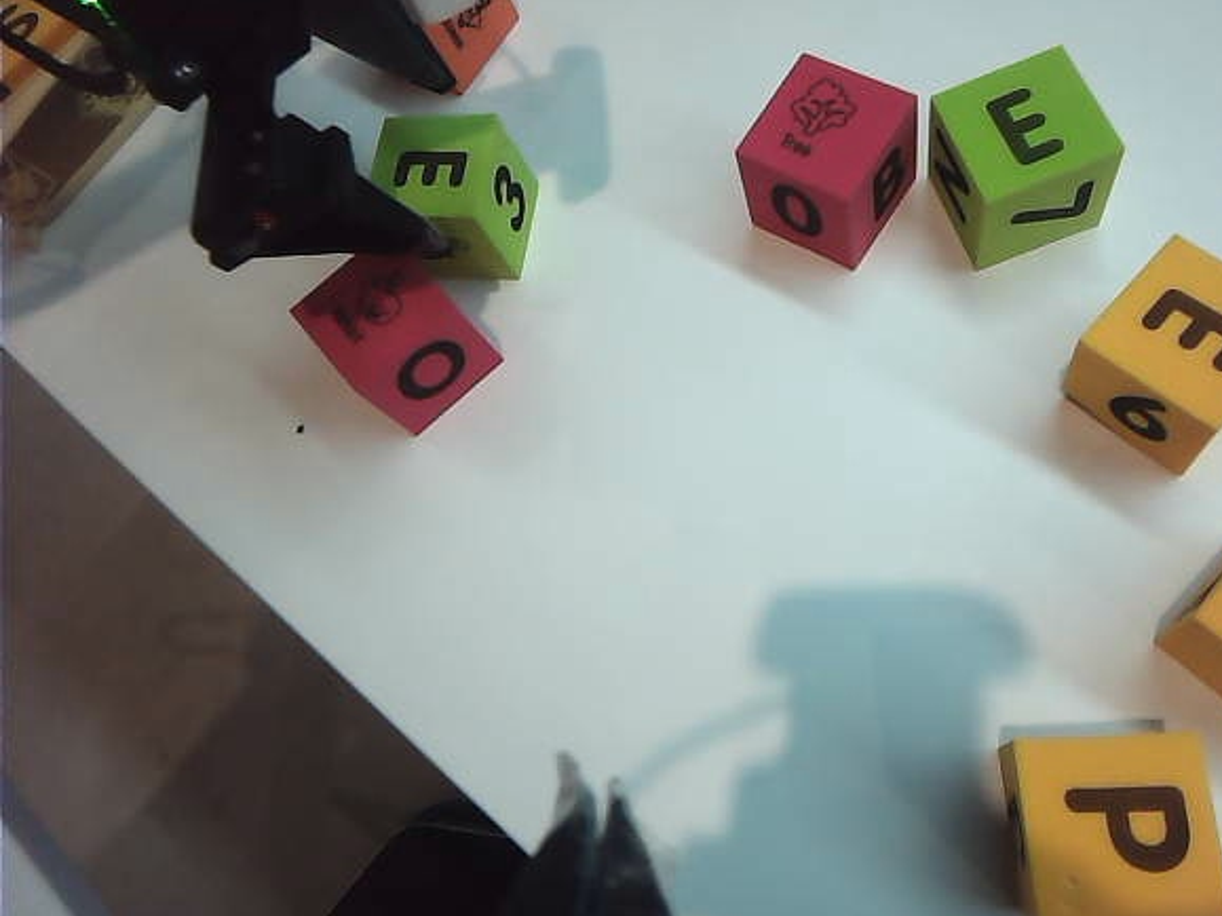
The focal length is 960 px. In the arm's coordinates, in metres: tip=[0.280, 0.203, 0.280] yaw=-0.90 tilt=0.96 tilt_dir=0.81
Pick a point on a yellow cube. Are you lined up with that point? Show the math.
Yellow cube: at (1193, 332)
Where the gripper would land if lowered straight down: (812, 843)
Offset right in the image ≈ 0.130 m
Offset up in the image ≈ 0.153 m
Image right, in the arm's axes = (cos(yaw), sin(yaw)) = (cos(-0.90), sin(-0.90)) = (0.622, -0.783)
Image up, in the arm's axes = (-sin(yaw), cos(yaw)) = (0.783, 0.622)
Move = offset right * image right + offset up * image up = 0.130 * (0.622, -0.783) + 0.153 * (0.783, 0.622) = (0.201, -0.007) m
Target = tip + move = (0.280, 0.203) + (0.201, -0.007) = (0.481, 0.196) m
Distance to move = sqrt(0.201^2 + (-0.007)^2) = 0.201 m
Lined up (within 0.02 m)? 0.201 >= 0.02, so no
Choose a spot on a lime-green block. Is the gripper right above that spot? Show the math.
Lime-green block: at (1024, 144)
Where the gripper would land if lowered straight down: (812, 843)
Offset right in the image ≈ 0.087 m
Offset up in the image ≈ 0.231 m
Image right, in the arm's axes = (cos(yaw), sin(yaw)) = (cos(-0.90), sin(-0.90)) = (0.622, -0.783)
Image up, in the arm's axes = (-sin(yaw), cos(yaw)) = (0.783, 0.622)
Move = offset right * image right + offset up * image up = 0.087 * (0.622, -0.783) + 0.231 * (0.783, 0.622) = (0.235, 0.076) m
Target = tip + move = (0.280, 0.203) + (0.235, 0.076) = (0.515, 0.279) m
Distance to move = sqrt(0.235^2 + 0.076^2) = 0.247 m
Lined up (within 0.02 m)? 0.247 >= 0.02, so no
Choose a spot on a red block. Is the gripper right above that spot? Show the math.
Red block: at (828, 155)
Where the gripper would land if lowered straight down: (812, 843)
Offset right in the image ≈ 0.018 m
Offset up in the image ≈ 0.236 m
Image right, in the arm's axes = (cos(yaw), sin(yaw)) = (cos(-0.90), sin(-0.90)) = (0.622, -0.783)
Image up, in the arm's axes = (-sin(yaw), cos(yaw)) = (0.783, 0.622)
Move = offset right * image right + offset up * image up = 0.018 * (0.622, -0.783) + 0.236 * (0.783, 0.622) = (0.196, 0.133) m
Target = tip + move = (0.280, 0.203) + (0.196, 0.133) = (0.476, 0.336) m
Distance to move = sqrt(0.196^2 + 0.133^2) = 0.237 m
Lined up (within 0.02 m)? 0.237 >= 0.02, so no
